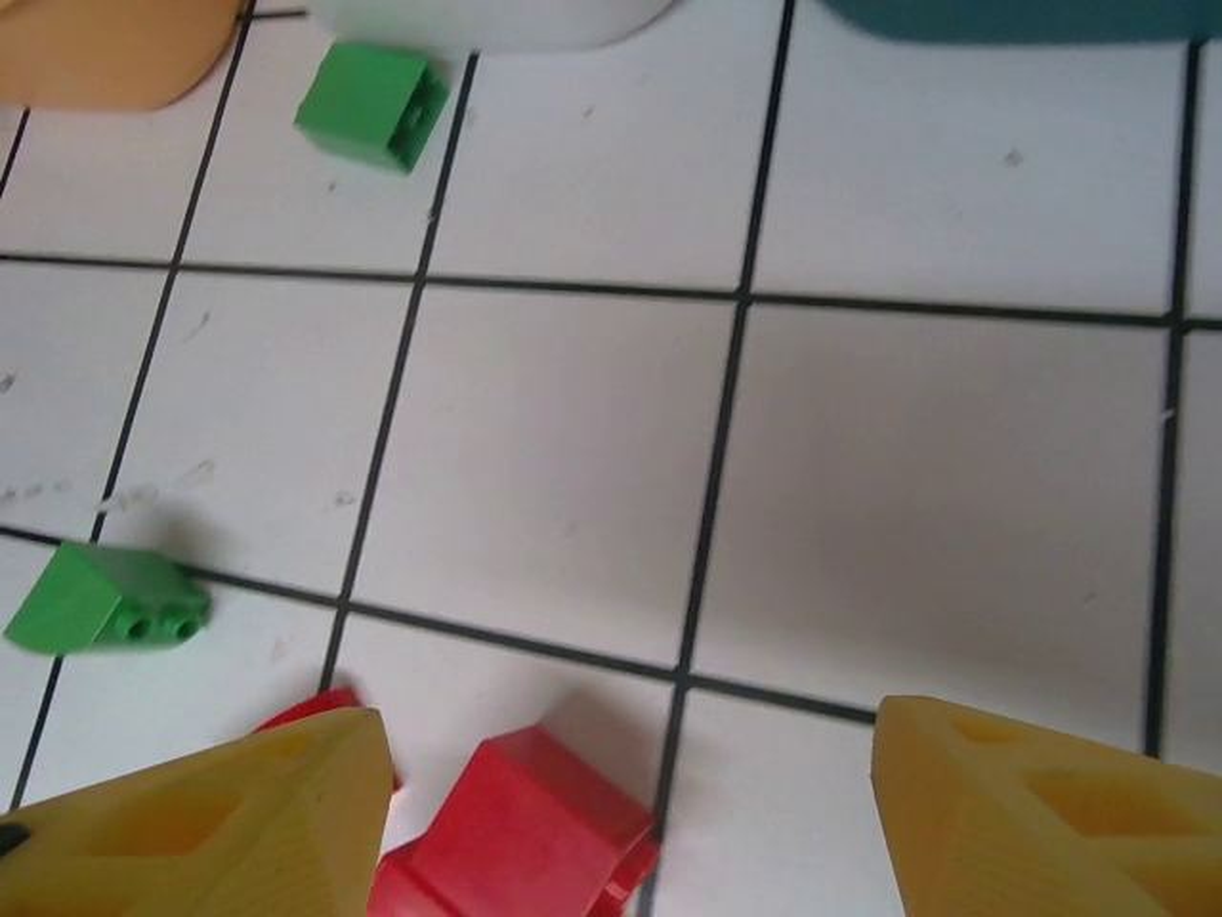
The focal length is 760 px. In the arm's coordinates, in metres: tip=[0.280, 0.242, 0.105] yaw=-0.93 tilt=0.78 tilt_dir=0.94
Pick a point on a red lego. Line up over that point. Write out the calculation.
Red lego: pixel (537, 835)
Going straight down, the gripper lands at: (735, 712)
Error right in the picture ≈ -0.039 m
Error up in the picture ≈ -0.024 m
Picture right, in the arm's axes = (cos(yaw), sin(yaw)) = (cos(-0.93), sin(-0.93)) = (0.598, -0.802)
Picture up, in the arm's axes = (-sin(yaw), cos(yaw)) = (0.802, 0.598)
Move = error right · picture right + error up · picture up = -0.039 · (0.598, -0.802) + (-0.024) · (0.802, 0.598) = (-0.043, 0.017) m
New position = tip + move = (0.280, 0.242) + (-0.043, 0.017) = (0.237, 0.259) m
Distance to move = √((-0.043)² + 0.017²) = 0.046 m
Already lined up (within 0.02 m)? 0.046 ≥ 0.02, so no
